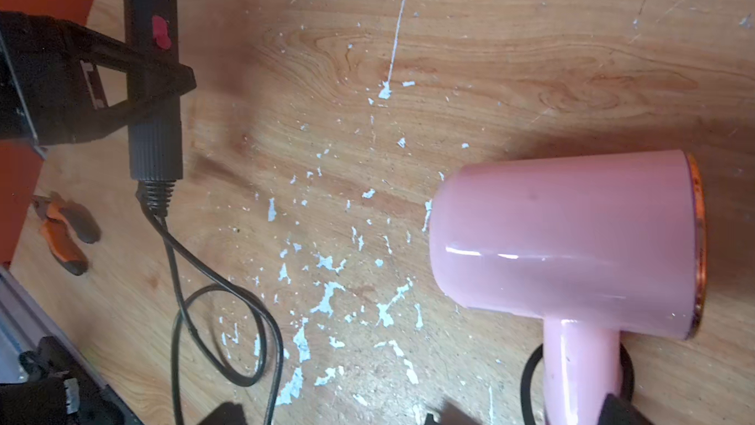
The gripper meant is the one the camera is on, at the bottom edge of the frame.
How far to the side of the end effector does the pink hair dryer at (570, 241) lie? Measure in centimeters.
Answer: right by 5.8
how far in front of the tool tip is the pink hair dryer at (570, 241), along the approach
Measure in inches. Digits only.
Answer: 2.7
